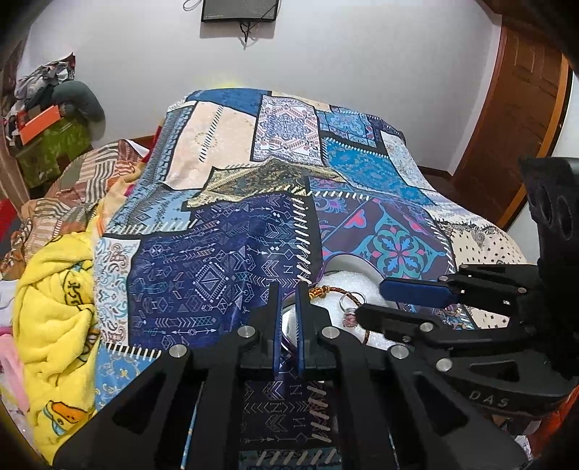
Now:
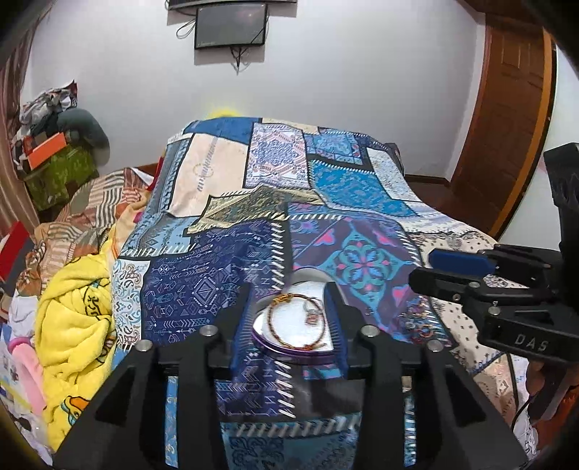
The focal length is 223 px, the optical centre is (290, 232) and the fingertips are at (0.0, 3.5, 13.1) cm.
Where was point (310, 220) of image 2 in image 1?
[336, 198]
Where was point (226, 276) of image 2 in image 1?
[240, 261]
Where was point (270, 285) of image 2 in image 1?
[295, 274]
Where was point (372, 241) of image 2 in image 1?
[405, 227]
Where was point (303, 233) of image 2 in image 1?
[330, 212]
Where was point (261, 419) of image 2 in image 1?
[288, 445]
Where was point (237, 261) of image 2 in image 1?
[252, 242]
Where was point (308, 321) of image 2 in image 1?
[345, 324]
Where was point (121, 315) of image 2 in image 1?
[104, 307]
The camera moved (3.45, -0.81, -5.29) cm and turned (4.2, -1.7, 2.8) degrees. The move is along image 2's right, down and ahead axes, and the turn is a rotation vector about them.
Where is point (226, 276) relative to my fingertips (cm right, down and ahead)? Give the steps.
Match in image 1: (240, 261)
Lens distortion: too large to triangulate
Estimated depth ≈ 23.4 cm
Right of the camera ≈ -7.0 cm
Down from the camera ≈ 4.7 cm
From the fingertips = (right, down, depth) - fingertips = (-7.0, 4.7, 23.4) - (0.0, 3.5, 13.1) = (-7.0, 1.2, 10.3) cm
Between the fingers? no
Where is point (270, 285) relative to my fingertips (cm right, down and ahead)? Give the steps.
Match in image 1: (295, 274)
Lens distortion: small
With the camera's turn undone = (295, 274) rotated by (-4.2, 1.7, -2.8) degrees = (304, 291)
Parallax in x = 304 - 270 = 34 px
Pixels from centre = 304 - 290 = 14 px
Depth = (focal length · move right - pixels from centre · move ahead) / parallax = (223 · 3.45 - 14 · (-5.29)) / 34 = (769.35 - (-74.06)) / 34 = 843.41 / 34 = 24.8 cm
Right of the camera = (x - centre x) · depth / focal length = (270 - 290) · 24.8 / 223 = -2.2 cm
Down from the camera = (y - centre y) · depth / focal length = (285 - 232) · 24.8 / 223 = 5.9 cm
From the fingertips = (right, down, depth) - fingertips = (-2.2, 5.9, 24.8) - (0.0, 3.5, 13.1) = (-2.2, 2.4, 11.7) cm
Between the fingers? no
